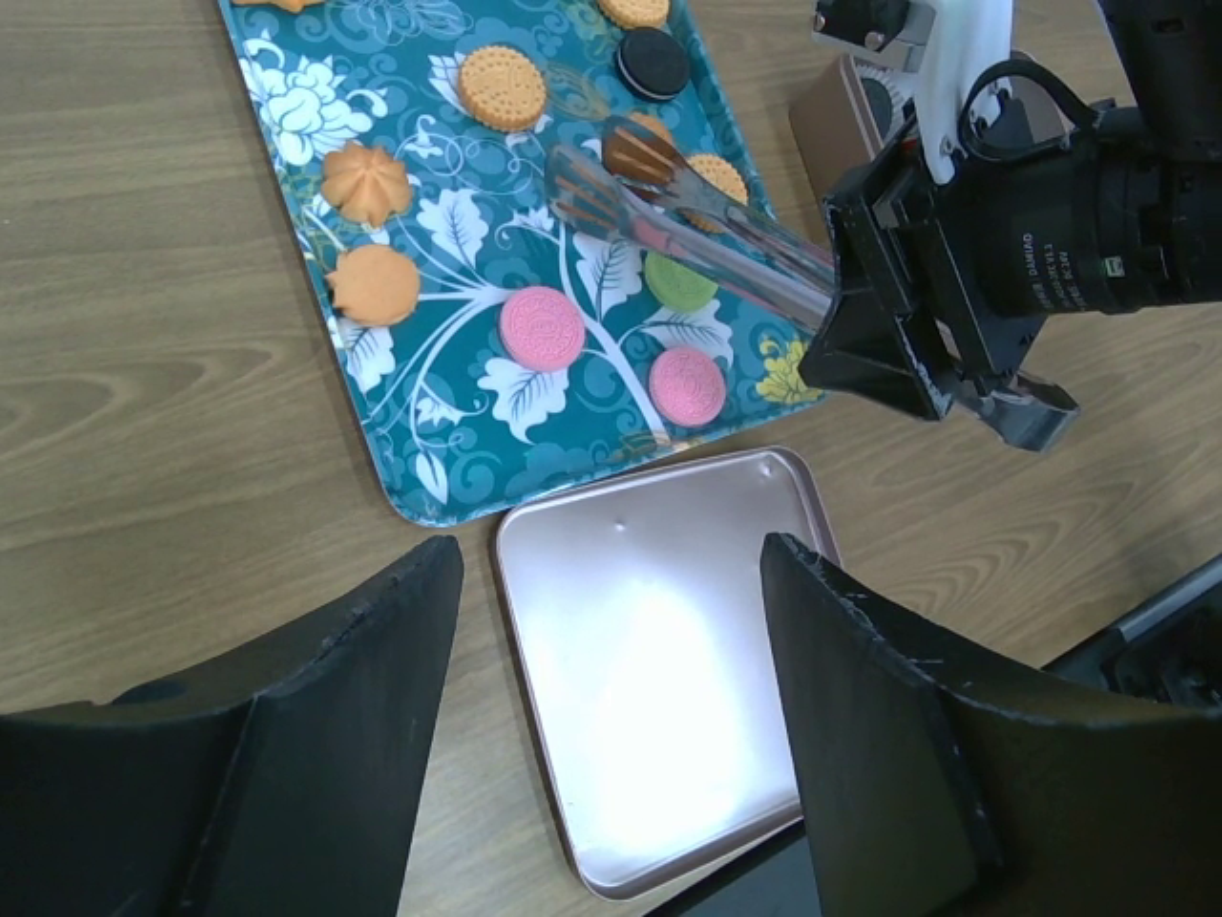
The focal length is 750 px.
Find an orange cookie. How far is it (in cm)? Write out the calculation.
Position in the image: (503, 90)
Edges: (459, 88), (545, 88)
Size in the image = 545 - 459 = 86 px
Physical size ~ 4.7 cm
Distance from the camera = focal length * physical size / size in the image = 750 * 4.7 / 86 = 41.0 cm
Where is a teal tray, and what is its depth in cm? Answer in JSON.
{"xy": [472, 434], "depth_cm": 35.7}
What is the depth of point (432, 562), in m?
0.127
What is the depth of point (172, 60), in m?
0.346
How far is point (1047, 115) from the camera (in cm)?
26.5
